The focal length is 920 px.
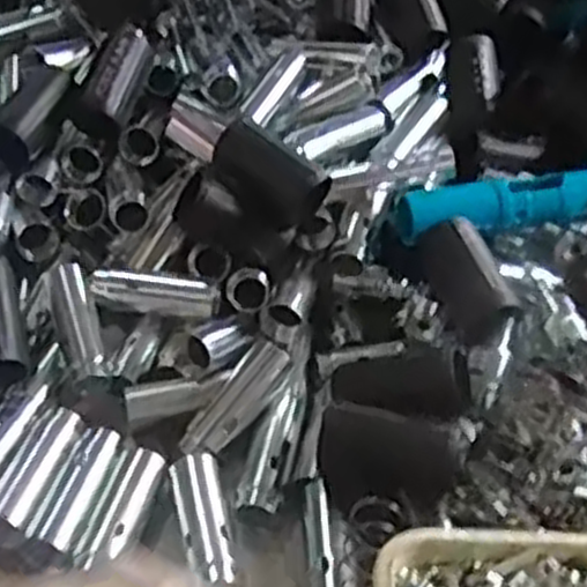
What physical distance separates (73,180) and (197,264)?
0.105 meters

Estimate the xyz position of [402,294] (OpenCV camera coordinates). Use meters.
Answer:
(0.062, 0.000, 0.527)

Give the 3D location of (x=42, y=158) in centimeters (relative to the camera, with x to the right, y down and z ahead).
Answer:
(-15.0, -8.0, 54.2)

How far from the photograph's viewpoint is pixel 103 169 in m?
0.555

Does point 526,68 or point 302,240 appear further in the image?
point 526,68

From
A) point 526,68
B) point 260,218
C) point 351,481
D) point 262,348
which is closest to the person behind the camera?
point 351,481

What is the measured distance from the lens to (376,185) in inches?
20.81

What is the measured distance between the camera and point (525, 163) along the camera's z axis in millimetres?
579

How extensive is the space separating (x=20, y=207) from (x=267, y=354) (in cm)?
18.9

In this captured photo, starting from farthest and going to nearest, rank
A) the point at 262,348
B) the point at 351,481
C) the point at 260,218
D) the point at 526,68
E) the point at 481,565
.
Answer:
the point at 526,68 → the point at 260,218 → the point at 262,348 → the point at 351,481 → the point at 481,565

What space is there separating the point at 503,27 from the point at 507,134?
0.096 m

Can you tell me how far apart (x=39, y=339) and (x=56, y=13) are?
0.264 metres

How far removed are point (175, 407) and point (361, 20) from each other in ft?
0.908

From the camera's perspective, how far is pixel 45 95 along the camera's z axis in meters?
0.544

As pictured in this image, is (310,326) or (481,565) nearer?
(481,565)

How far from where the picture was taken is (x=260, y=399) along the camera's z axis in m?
0.460

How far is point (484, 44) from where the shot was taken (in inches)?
23.38

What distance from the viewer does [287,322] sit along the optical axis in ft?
1.602

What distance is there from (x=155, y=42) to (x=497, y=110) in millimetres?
231

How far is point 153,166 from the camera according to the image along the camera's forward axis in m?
0.557

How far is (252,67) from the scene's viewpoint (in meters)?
0.581

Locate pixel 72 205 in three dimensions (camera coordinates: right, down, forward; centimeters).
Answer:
(-13.3, -5.3, 54.9)

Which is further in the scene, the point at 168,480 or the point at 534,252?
the point at 534,252
